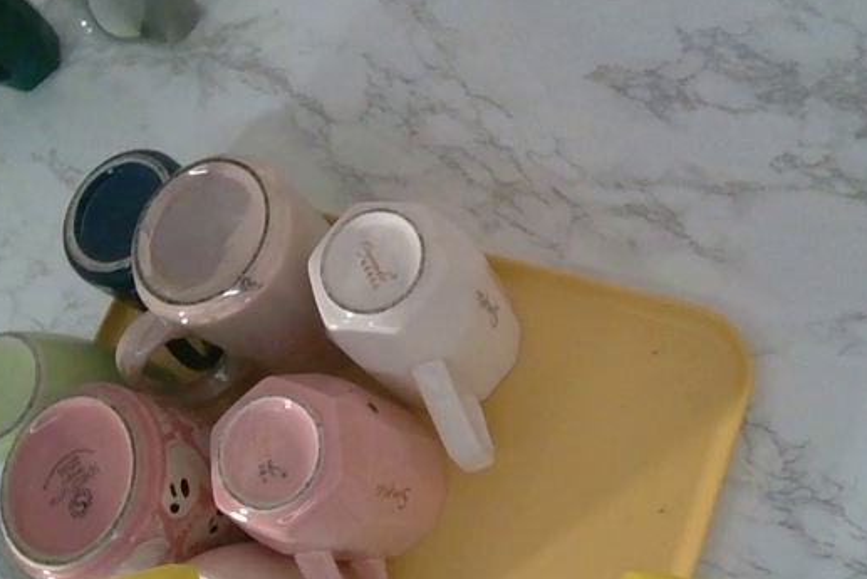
**With y pointing up, when moving the mouse from the navy mug at pixel 109,202 to the white mug at pixel 411,299, is the vertical offset negative or positive?
[a] positive
[b] negative**
[b]

**If the white mug at pixel 411,299 is to end up where the navy mug at pixel 109,202 is now, must it go right or left in the camera view?
[a] left
[b] right**
[a]

**Suppose the picture is mirrored top-to-bottom. Is the navy mug at pixel 109,202 then to the right or left of the white mug at pixel 411,299?
[a] left
[b] right**
[a]

